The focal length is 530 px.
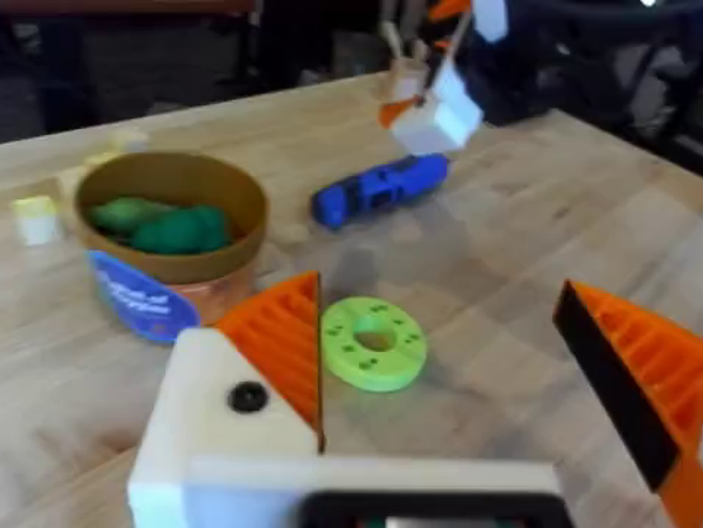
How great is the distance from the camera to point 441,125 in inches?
15.91

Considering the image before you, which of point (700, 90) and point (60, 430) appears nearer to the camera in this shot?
point (60, 430)

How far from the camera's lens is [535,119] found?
940mm

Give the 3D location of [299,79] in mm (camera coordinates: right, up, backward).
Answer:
(-276, 968, -2806)

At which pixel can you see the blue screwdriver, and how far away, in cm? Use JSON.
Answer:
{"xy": [380, 187], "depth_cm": 58.9}

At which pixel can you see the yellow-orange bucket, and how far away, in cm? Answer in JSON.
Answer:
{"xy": [166, 286], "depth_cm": 35.6}

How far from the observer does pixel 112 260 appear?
349mm

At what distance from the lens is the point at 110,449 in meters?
0.336

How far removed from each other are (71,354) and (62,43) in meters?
1.345

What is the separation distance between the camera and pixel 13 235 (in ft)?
1.531

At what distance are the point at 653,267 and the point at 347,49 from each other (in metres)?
2.209

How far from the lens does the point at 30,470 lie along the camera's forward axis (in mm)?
315

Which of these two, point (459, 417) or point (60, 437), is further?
point (459, 417)

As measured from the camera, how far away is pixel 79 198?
14.90 inches

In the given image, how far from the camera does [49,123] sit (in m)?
1.547

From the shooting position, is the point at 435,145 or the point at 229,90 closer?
the point at 435,145

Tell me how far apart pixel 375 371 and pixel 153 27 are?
11.727 feet

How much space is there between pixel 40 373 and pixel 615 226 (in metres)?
0.667

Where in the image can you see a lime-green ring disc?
(372,342)

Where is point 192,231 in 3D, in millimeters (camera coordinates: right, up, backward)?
(-112, 23, -368)
